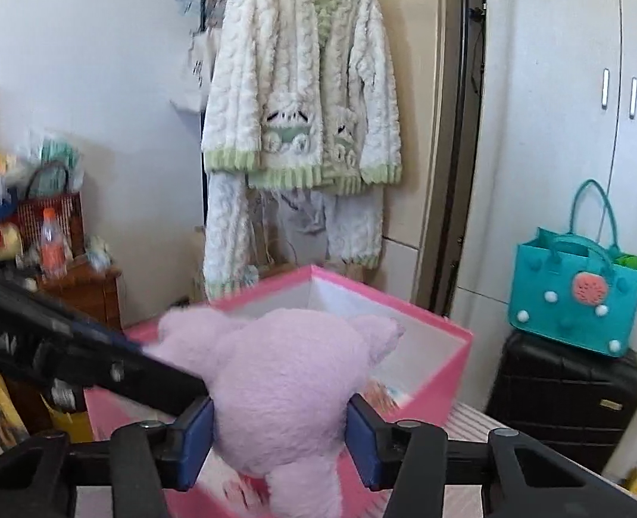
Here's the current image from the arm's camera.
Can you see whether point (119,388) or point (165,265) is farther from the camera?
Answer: Point (165,265)
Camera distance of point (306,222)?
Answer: ~159.1 cm
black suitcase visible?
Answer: Yes
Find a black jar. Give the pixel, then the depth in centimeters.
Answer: Black jar not visible
